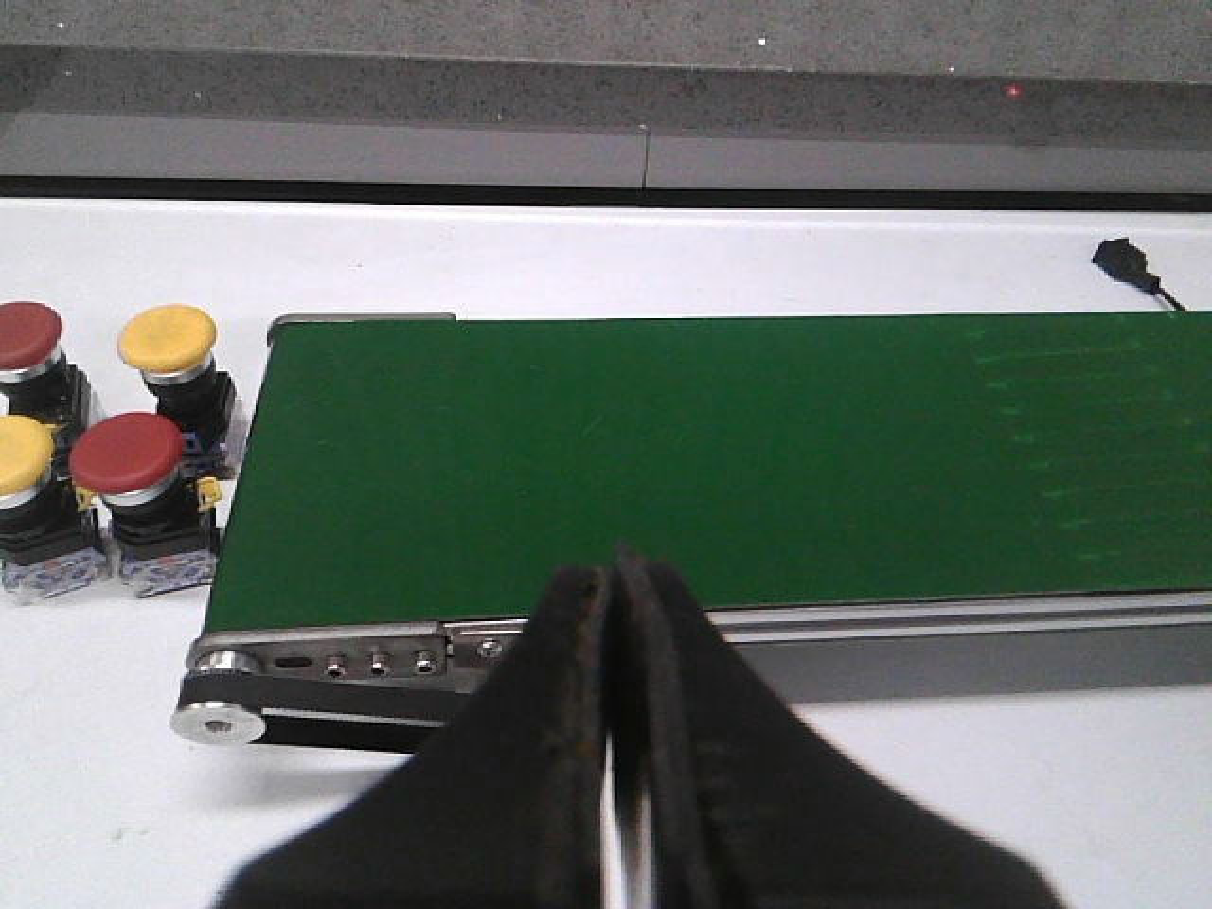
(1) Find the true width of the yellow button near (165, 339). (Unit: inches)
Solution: Width-wise, the yellow button near (165, 339) comes in at 1.4 inches.
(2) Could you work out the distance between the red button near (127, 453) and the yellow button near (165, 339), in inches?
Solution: From the red button near (127, 453) to the yellow button near (165, 339) it is 2.4 inches.
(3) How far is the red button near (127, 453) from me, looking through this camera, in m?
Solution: The red button near (127, 453) sits 0.341 meters from the camera.
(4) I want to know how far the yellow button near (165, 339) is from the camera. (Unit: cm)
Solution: The yellow button near (165, 339) lies at roughly 38.2 centimeters from the camera.
